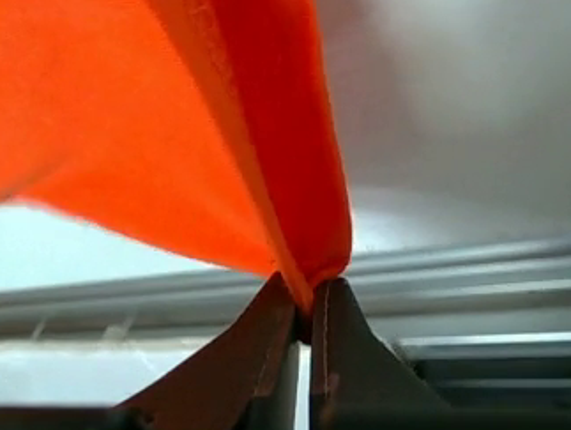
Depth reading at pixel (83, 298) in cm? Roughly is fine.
28 cm.
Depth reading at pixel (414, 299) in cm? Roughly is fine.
22 cm.
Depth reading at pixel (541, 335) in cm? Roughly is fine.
21 cm.
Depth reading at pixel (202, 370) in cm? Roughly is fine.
9 cm.
